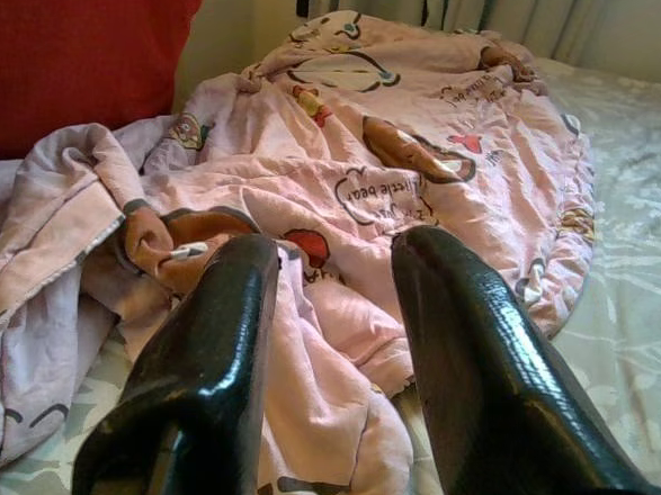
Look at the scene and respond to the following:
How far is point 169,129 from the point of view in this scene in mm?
674

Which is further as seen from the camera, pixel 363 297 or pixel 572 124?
pixel 572 124

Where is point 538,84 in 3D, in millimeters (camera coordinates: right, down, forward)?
(441, -346, 970)

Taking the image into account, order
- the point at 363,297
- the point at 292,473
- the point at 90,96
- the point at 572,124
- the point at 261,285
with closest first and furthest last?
the point at 261,285
the point at 292,473
the point at 363,297
the point at 90,96
the point at 572,124

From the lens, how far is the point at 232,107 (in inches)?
29.84

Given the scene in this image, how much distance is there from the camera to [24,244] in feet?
1.170

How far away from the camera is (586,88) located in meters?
1.109

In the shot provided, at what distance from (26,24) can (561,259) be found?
0.651 meters

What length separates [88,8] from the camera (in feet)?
1.599

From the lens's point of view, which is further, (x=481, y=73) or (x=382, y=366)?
(x=481, y=73)

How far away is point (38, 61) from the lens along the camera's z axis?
0.476 metres

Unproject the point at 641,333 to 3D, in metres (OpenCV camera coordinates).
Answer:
(0.358, 0.099, 0.528)

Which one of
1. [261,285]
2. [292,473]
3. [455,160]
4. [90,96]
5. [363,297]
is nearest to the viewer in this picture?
[261,285]

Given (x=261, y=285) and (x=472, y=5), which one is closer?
(x=261, y=285)

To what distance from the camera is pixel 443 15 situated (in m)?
1.285

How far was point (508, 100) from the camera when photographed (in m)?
0.927

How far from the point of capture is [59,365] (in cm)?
34.9

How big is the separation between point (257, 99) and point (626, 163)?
0.686m

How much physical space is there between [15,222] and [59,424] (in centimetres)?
17.1

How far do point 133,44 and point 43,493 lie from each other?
1.688 ft

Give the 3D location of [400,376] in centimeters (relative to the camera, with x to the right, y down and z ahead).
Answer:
(5.8, 10.9, 38.6)

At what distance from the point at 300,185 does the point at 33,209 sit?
0.980ft

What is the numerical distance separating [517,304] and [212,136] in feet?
2.169
